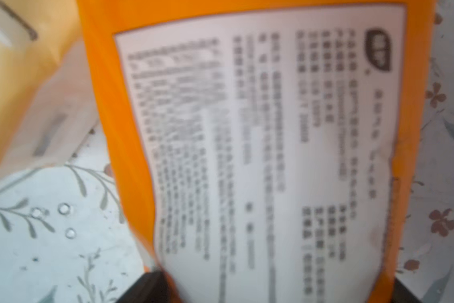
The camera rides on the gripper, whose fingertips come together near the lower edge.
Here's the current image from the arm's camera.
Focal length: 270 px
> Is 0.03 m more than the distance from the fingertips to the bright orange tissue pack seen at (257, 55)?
no
